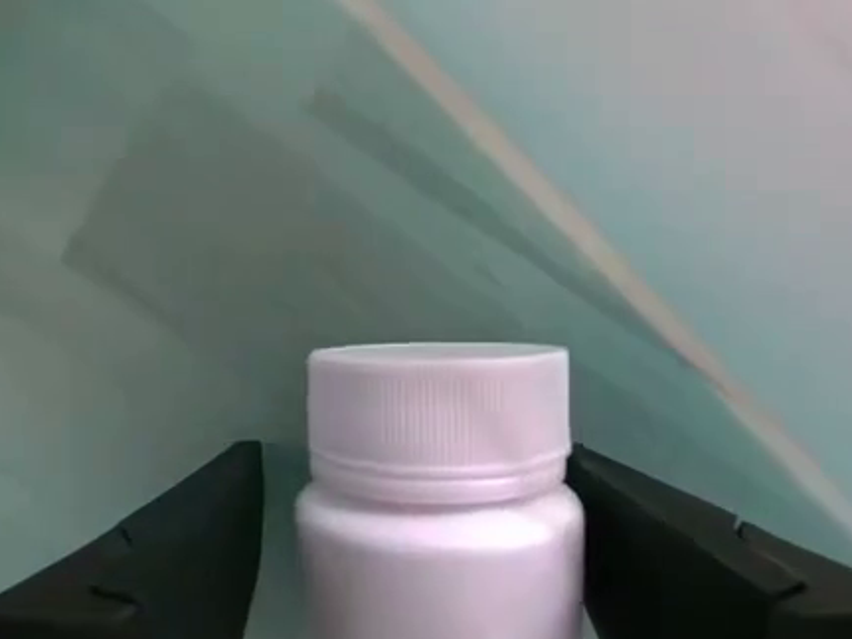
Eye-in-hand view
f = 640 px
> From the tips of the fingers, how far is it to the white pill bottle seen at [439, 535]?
~3.3 cm.
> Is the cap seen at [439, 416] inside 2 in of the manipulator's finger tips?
Yes.
